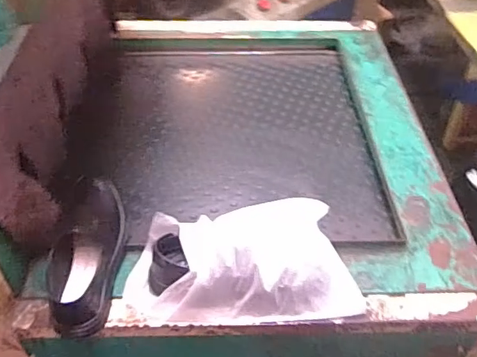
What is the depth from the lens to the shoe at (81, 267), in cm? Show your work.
Edges: (105, 179), (66, 337)
Actual span across the line of sight ~ 25.5 cm
Span in the image = sqrt((105 - 66)**2 + (337 - 179)**2) = 163 px
Focal length ~ 490 px
Distance from the camera = focal length * actual span / span in the image = 490 * 25.5 / 163 = 76.7 cm
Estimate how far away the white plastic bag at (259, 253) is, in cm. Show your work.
Edges: (121, 298), (355, 280)
Actual span across the line of sight ~ 36.5 cm
Span in the image = sqrt((355 - 121)**2 + (298 - 280)**2) = 235 px
Distance from the camera = focal length * actual span / span in the image = 490 * 36.5 / 235 = 76.1 cm
